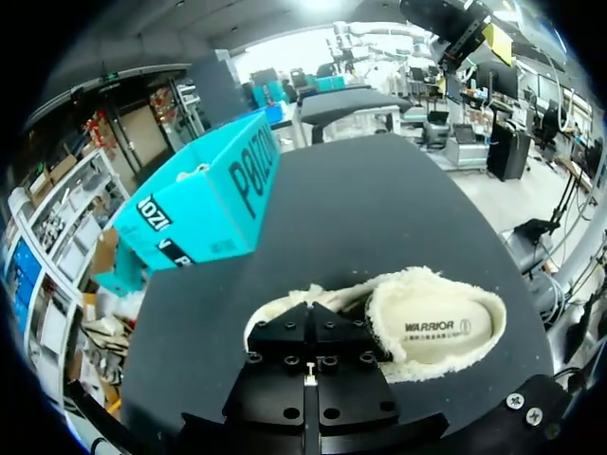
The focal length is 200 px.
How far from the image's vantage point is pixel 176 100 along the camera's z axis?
222.6 cm

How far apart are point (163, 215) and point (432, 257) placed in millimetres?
395

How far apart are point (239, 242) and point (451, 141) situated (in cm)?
199.4

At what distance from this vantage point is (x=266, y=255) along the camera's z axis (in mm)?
307

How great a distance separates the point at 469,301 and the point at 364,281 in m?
0.13

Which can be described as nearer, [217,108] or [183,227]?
[183,227]

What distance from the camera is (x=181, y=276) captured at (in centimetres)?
31.9

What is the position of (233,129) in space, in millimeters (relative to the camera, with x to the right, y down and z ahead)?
(-239, -319, 513)

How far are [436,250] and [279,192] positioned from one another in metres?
0.33

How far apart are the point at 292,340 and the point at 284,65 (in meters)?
5.08

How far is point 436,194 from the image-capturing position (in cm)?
31.3

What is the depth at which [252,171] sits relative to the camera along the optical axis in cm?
35.2

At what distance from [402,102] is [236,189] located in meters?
1.21

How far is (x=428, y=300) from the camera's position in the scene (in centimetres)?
16.3

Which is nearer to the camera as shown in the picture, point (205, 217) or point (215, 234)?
point (205, 217)

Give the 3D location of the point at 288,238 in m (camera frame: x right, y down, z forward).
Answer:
(-0.039, 0.006, 0.322)

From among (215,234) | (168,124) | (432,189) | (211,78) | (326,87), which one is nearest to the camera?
(215,234)

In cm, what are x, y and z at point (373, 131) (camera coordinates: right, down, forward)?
(82.0, -140.6, 237.6)

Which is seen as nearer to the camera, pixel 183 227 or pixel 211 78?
pixel 183 227

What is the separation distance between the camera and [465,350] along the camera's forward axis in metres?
0.12

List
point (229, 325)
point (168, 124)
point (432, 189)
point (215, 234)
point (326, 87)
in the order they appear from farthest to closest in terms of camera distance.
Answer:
point (168, 124) > point (326, 87) > point (432, 189) > point (215, 234) > point (229, 325)

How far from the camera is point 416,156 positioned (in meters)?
0.42

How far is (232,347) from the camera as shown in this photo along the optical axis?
20.9cm
